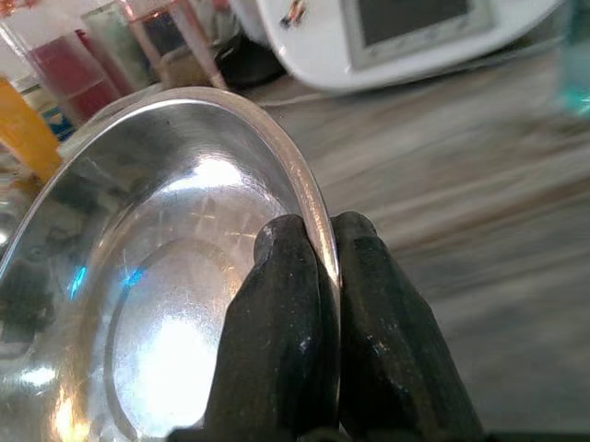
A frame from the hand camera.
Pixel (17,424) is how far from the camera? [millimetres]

149 millimetres

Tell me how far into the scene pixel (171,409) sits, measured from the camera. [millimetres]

129 millimetres

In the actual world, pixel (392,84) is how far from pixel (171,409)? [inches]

10.4 inches

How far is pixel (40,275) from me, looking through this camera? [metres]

0.163 metres

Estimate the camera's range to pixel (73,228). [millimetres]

167 millimetres

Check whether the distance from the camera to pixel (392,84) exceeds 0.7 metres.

no

